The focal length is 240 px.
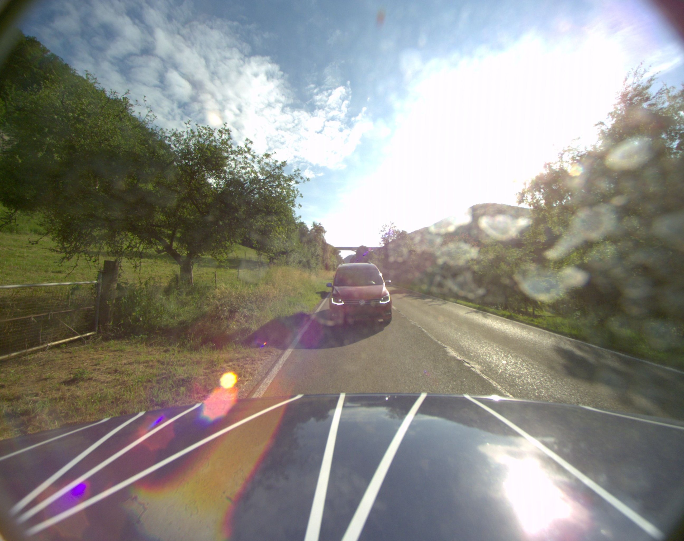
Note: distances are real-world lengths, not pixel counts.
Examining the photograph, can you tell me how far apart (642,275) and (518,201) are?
7.89m

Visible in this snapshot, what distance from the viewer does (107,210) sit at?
774cm

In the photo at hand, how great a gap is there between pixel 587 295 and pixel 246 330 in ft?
39.8

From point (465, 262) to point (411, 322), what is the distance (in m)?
10.6

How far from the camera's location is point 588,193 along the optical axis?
9.30 meters

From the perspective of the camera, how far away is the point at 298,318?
8.10 metres

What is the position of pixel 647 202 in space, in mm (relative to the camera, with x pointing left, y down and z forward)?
(-12406, -2880, 9796)

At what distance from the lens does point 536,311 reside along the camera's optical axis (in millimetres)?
14938

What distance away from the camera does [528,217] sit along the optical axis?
45.7ft

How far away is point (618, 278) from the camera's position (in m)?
8.10

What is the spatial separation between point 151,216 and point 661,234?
15.5 meters

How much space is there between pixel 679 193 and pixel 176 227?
44.2 feet

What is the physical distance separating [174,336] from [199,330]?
1.73 ft

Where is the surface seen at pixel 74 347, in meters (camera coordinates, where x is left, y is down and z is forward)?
(5.27, 1.45, 4.71)

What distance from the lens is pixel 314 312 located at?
10.1 meters

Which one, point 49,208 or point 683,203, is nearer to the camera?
point 683,203

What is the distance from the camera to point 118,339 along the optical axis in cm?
534

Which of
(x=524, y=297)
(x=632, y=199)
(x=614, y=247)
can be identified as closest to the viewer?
(x=632, y=199)

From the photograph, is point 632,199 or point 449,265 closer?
point 632,199

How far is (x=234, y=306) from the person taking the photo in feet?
22.8

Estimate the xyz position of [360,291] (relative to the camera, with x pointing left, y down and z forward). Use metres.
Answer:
(-0.52, 0.54, 7.09)

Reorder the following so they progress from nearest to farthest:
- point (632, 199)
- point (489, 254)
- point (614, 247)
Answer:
1. point (632, 199)
2. point (614, 247)
3. point (489, 254)

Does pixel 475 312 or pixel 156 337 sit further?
pixel 475 312
